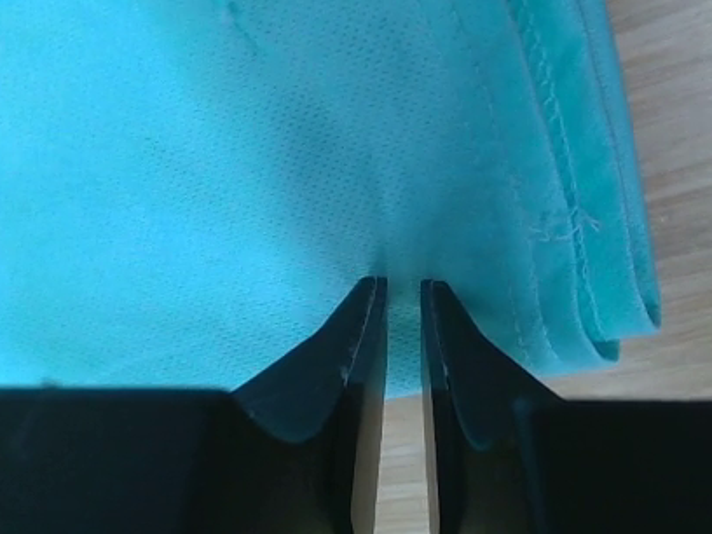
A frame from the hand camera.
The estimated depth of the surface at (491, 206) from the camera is 14 centimetres.
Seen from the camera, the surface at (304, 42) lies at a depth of 13 centimetres.
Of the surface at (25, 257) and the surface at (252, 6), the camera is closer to the surface at (252, 6).
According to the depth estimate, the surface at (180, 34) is 13 centimetres from the camera.
